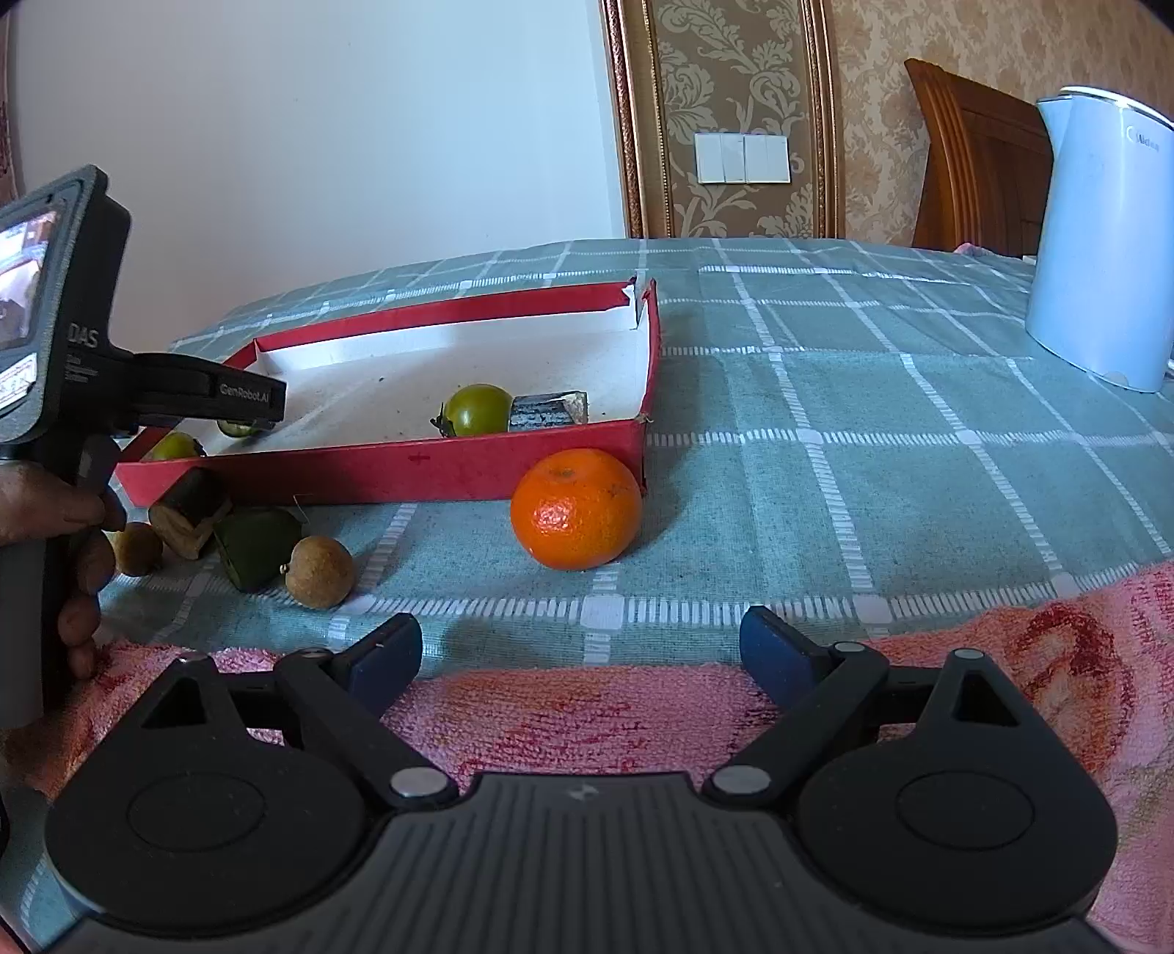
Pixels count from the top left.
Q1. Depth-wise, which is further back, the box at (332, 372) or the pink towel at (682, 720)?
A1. the box

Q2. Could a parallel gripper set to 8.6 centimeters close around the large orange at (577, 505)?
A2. yep

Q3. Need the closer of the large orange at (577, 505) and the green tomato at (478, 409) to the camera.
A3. the large orange

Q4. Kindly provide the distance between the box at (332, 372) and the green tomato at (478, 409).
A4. 202 millimeters

